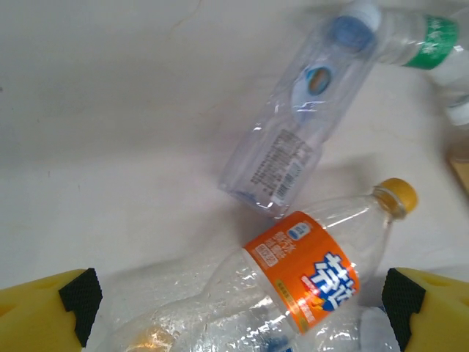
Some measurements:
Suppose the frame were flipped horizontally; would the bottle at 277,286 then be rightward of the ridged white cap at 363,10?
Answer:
Yes
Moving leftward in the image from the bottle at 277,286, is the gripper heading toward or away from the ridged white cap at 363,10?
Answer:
Away from
